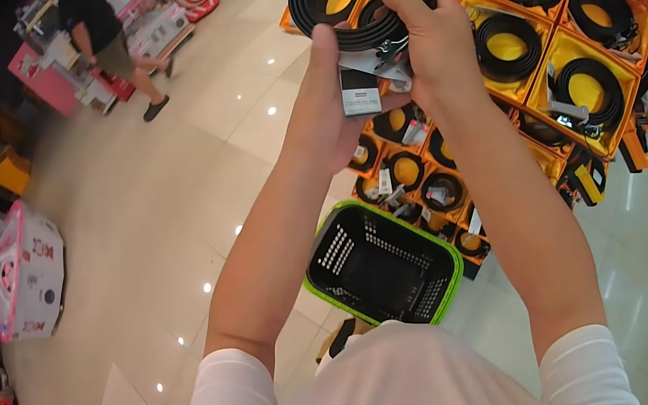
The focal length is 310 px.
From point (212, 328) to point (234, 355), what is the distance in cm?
5.1

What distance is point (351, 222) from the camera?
47.76 inches

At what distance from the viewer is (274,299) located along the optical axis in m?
0.294

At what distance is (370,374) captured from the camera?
0.968 feet

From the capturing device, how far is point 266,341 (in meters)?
0.311

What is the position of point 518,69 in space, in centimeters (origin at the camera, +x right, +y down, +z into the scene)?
(26.4, -20.2, 33.8)

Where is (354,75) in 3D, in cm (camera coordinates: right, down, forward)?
(2.7, -12.8, 28.7)

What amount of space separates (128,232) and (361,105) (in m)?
2.587

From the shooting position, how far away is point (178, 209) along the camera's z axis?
1.903 m

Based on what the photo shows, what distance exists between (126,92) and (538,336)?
3.372 metres

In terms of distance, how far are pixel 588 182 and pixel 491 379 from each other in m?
0.859

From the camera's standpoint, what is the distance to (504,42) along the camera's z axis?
1.217 feet

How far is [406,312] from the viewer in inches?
49.66

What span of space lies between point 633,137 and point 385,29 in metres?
0.757

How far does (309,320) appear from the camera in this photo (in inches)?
55.40

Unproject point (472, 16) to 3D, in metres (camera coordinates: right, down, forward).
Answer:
(0.220, -0.309, 0.379)

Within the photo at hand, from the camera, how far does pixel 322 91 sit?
0.755ft
